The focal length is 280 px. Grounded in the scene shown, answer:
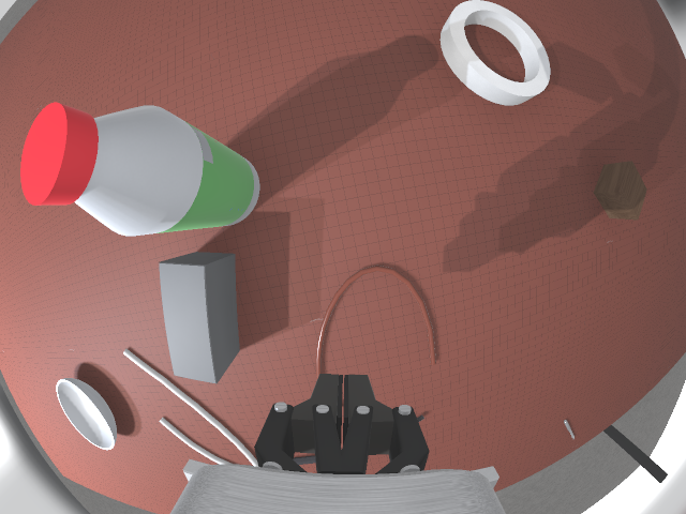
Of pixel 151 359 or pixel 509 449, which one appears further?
pixel 509 449

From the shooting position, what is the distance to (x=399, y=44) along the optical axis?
0.18 meters

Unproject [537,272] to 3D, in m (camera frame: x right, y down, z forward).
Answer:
(0.174, 0.014, 0.209)

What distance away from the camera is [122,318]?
8.15 inches

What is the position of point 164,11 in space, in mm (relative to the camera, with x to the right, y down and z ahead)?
(-182, -251, 164)

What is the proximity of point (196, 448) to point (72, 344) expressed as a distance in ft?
0.64

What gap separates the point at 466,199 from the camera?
19.9 cm

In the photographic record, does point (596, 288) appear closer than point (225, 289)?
No

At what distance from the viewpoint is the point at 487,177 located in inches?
7.75

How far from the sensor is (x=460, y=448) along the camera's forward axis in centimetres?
23.5

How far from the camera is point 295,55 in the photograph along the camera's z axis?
7.08 inches

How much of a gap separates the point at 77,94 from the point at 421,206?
38.1cm

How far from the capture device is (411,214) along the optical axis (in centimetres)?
20.0

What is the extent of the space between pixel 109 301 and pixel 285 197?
0.673 feet

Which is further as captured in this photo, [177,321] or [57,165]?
[177,321]

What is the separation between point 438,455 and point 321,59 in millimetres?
391

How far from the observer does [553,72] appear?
18.2 centimetres
